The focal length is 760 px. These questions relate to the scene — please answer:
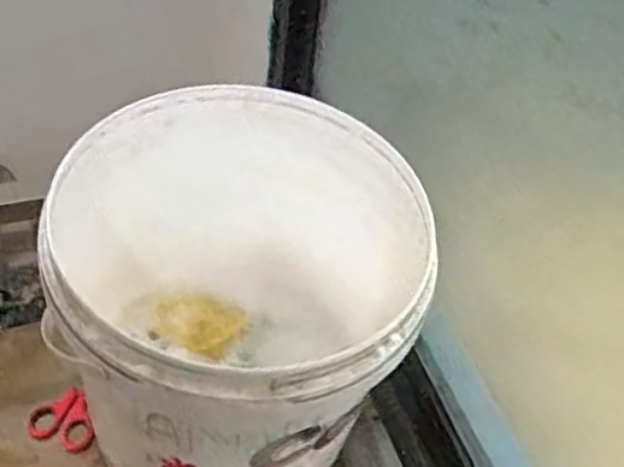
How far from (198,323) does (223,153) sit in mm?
196

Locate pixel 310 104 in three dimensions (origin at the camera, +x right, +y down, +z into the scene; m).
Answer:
(-0.002, -0.116, 0.678)

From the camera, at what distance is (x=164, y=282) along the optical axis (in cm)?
79.7

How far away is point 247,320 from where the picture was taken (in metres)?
0.808

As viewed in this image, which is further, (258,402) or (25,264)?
(25,264)

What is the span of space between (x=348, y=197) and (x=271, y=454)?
252mm

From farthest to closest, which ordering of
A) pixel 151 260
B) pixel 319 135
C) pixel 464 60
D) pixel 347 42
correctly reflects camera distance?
pixel 347 42
pixel 151 260
pixel 319 135
pixel 464 60

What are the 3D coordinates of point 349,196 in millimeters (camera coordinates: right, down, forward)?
(36, -35, 730)

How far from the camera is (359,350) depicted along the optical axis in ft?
1.714

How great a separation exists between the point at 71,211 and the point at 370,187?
28.5cm

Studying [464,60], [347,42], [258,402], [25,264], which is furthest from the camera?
[25,264]

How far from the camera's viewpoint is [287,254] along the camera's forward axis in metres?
0.788

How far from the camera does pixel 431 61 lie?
2.278 ft

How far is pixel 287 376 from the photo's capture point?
19.92 inches

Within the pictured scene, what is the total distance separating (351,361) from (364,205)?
9.17 inches

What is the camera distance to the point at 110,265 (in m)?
0.768

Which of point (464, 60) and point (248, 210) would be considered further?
point (248, 210)

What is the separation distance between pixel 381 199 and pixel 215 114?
0.174 metres

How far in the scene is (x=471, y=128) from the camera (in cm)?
63.5

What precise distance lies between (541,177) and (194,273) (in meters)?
0.376

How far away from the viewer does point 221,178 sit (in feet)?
2.410

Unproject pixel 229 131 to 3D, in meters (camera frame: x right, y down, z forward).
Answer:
(-0.076, -0.094, 0.696)

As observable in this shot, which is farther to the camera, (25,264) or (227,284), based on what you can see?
(25,264)
